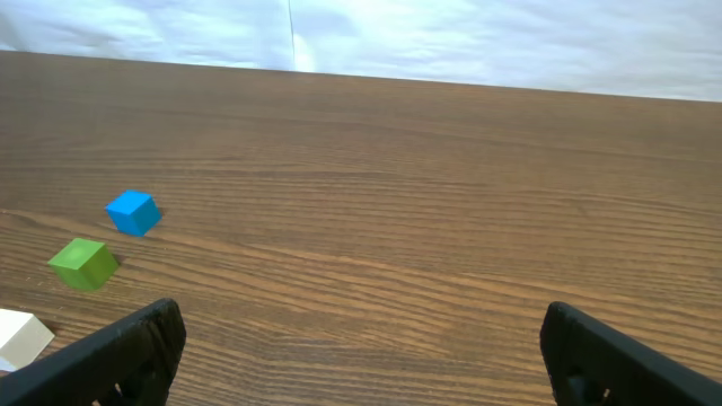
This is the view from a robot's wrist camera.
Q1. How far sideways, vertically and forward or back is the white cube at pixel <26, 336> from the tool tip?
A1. 20.5 cm to the left, 10.2 cm down and 8.3 cm forward, relative to the hand.

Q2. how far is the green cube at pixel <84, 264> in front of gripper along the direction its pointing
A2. The green cube at pixel <84, 264>: 13.3 cm.

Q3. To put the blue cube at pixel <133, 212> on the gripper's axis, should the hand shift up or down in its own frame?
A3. For pointing at the blue cube at pixel <133, 212>, the required vertical shift in the tool frame is down.

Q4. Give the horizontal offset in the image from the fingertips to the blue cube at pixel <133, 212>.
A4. My estimate is 19.0 cm to the left.

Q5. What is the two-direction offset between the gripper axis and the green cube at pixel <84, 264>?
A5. In the gripper frame, pointing the fingers straight at the green cube at pixel <84, 264> calls for a shift of 19.8 cm to the left and 8.5 cm down.

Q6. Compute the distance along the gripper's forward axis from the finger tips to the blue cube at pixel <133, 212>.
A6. 18.8 cm ahead.

